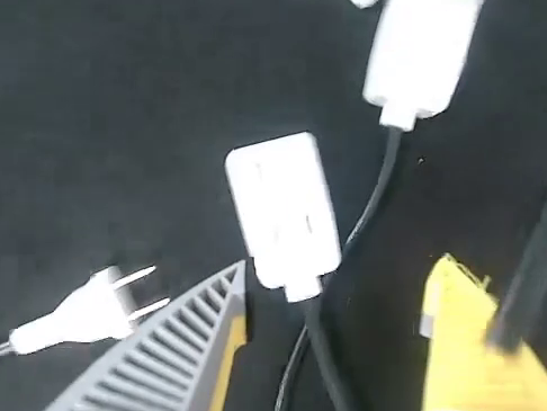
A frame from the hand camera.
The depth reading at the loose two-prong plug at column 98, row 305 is one hundred ninety millimetres.
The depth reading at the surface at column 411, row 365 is two hundred two millimetres.
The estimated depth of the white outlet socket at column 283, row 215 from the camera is one hundred eighty-eight millimetres.
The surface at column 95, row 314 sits one hundred ninety millimetres from the camera.
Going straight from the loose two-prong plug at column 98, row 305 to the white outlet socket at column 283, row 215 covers seventy-six millimetres.
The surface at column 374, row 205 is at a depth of two hundred three millimetres.
